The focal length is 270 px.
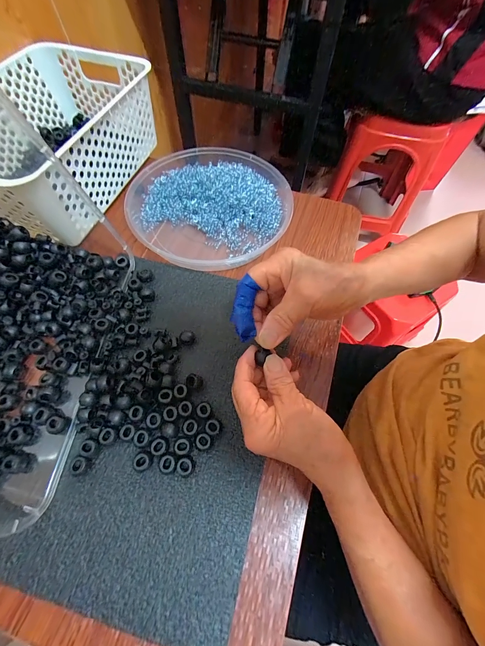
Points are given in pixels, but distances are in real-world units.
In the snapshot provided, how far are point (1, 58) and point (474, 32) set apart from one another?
908mm

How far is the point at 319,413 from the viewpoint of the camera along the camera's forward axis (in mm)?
210

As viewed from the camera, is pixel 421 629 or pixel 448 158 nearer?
pixel 421 629

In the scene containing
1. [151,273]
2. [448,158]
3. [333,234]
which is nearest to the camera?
[151,273]

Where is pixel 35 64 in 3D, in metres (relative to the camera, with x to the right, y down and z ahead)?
(-0.329, -0.411, 0.423)

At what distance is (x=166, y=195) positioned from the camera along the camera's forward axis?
16.14 inches

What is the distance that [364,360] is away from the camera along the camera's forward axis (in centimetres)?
47.1

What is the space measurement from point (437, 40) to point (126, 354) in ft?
3.143

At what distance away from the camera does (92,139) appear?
33.9 centimetres

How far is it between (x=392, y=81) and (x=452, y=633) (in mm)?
992

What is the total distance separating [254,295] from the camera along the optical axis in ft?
0.791

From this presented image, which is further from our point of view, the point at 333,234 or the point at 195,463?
the point at 333,234

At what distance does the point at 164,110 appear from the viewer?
76.4 centimetres

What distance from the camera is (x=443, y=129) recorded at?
745 millimetres

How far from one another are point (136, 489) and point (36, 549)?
8.9 cm

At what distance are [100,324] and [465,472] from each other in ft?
1.203

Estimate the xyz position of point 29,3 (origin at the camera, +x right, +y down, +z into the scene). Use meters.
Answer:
(-0.319, -0.477, 0.397)

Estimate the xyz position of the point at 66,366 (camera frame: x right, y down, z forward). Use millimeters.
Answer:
(-183, 45, 277)

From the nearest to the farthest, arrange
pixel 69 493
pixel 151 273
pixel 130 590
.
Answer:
pixel 130 590, pixel 69 493, pixel 151 273

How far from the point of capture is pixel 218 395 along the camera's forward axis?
285mm

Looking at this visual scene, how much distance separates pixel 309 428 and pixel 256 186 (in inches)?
13.92

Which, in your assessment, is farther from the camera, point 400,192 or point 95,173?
point 400,192

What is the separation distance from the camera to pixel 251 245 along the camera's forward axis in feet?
1.252
